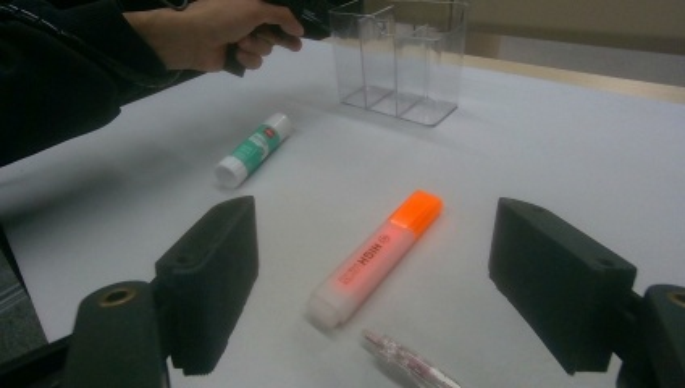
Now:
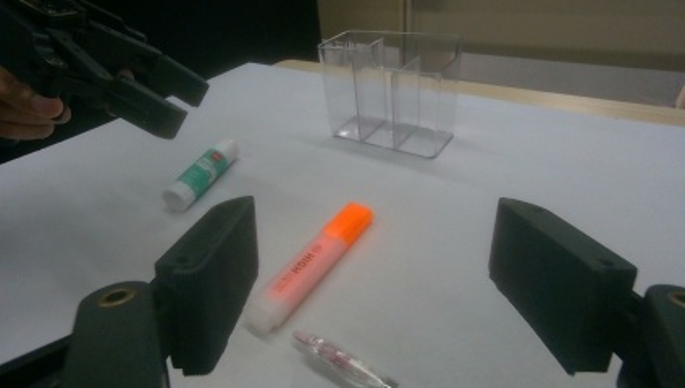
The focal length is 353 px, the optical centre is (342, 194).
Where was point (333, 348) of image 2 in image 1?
[410, 353]
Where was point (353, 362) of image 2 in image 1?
[434, 373]
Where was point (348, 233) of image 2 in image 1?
[418, 223]
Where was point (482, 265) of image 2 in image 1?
hidden
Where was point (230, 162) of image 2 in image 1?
[282, 138]
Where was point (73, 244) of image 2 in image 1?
[125, 216]
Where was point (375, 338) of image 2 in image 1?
[455, 345]
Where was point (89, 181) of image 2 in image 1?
[139, 152]
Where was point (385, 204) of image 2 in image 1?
[454, 193]
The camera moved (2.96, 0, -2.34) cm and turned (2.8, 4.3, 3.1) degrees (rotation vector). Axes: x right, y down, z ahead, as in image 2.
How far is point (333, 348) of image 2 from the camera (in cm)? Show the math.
Match in image 1: (410, 353)
Lens distortion: small
Corrected for the turn = (410, 353) rotated by (-2.8, -4.3, -3.1) degrees = (393, 369)
Parallax in x = 393 - 333 = 60 px
Pixels from centre = 393 - 342 = 51 px
Depth = (focal length · move right - pixels from centre · move ahead) / parallax = (353 · 2.96 - 51 · (-2.34)) / 60 = (1044.88 - (-119.34)) / 60 = 1164.22 / 60 = 19.4 cm
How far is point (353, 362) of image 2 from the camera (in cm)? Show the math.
Match in image 1: (434, 373)
Lens distortion: small
Corrected for the turn = (434, 373) rotated by (-2.8, -4.3, -3.1) degrees = (418, 387)
Parallax in x = 418 - 353 = 65 px
Pixels from centre = 418 - 342 = 76 px
Depth = (focal length · move right - pixels from centre · move ahead) / parallax = (353 · 2.96 - 76 · (-2.34)) / 65 = (1044.88 - (-177.84)) / 65 = 1222.72 / 65 = 18.8 cm
